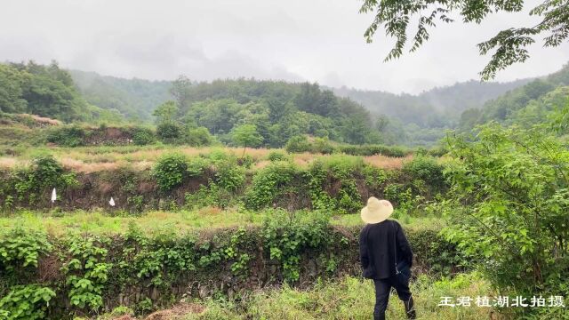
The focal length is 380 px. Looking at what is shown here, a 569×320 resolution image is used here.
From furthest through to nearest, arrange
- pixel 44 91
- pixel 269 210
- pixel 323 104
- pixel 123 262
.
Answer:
1. pixel 323 104
2. pixel 44 91
3. pixel 269 210
4. pixel 123 262

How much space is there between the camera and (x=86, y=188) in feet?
55.0

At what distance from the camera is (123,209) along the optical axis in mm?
16344

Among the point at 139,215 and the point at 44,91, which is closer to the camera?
the point at 139,215

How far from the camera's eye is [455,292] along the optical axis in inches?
243

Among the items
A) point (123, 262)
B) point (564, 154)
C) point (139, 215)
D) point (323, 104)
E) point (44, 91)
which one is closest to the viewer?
point (564, 154)

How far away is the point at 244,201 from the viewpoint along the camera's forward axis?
16.5 m

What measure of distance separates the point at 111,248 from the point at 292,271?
14.5 feet

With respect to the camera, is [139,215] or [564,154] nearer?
[564,154]

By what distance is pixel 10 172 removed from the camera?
636 inches

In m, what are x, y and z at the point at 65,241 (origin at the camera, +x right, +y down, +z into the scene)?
(-4.96, 1.84, 8.52)

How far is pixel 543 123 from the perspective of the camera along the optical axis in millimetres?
5086

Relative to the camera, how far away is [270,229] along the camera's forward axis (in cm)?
972

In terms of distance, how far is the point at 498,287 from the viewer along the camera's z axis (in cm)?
517

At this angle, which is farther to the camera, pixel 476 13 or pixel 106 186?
pixel 106 186

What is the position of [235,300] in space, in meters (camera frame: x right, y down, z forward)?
(-1.18, 3.34, 8.97)

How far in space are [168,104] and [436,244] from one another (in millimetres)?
42466

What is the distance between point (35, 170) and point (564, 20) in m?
18.7

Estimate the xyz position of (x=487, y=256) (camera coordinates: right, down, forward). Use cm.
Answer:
(249, 118, 462)

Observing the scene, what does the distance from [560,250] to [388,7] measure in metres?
4.37

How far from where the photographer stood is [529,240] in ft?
14.7

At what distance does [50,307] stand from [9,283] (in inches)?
37.4

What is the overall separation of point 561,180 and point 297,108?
75832mm
